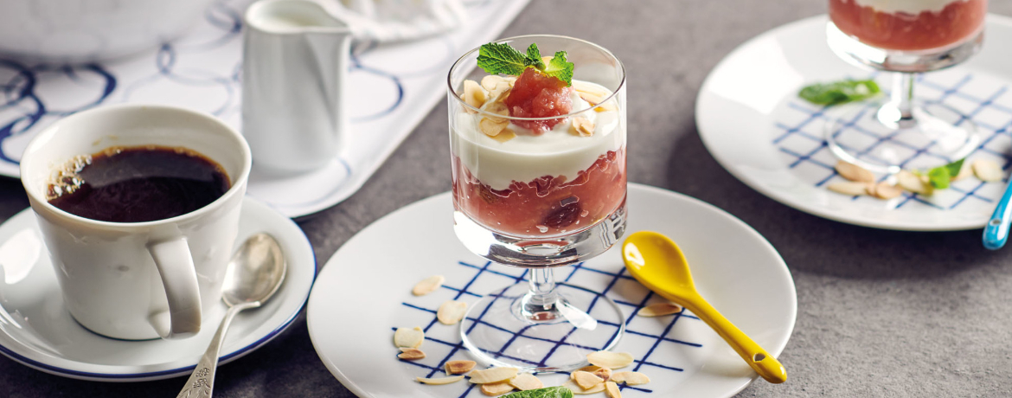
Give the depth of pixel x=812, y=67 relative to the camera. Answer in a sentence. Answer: From where the picture was taken, pixel x=812, y=67 is about 72 centimetres away.
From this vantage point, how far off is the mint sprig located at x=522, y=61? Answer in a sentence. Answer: The picture puts the mint sprig located at x=522, y=61 at a depth of 48 centimetres.
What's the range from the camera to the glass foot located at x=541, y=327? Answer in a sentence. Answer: Looking through the camera, the glass foot located at x=541, y=327 is about 53 centimetres away.
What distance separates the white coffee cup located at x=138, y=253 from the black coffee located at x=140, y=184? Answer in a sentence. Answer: The vector from the white coffee cup located at x=138, y=253 to the black coffee located at x=140, y=184 has a length of 5 centimetres.
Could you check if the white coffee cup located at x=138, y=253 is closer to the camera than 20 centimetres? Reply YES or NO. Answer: NO
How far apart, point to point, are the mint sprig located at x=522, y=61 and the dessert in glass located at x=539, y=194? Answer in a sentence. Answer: Between the mint sprig located at x=522, y=61 and the dessert in glass located at x=539, y=194, the distance is 5 centimetres.
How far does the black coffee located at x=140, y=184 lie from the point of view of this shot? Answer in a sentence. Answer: The black coffee located at x=140, y=184 sits 52 centimetres from the camera.
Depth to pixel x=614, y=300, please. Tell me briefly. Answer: Looking through the camera, pixel x=614, y=300 is about 54 centimetres away.
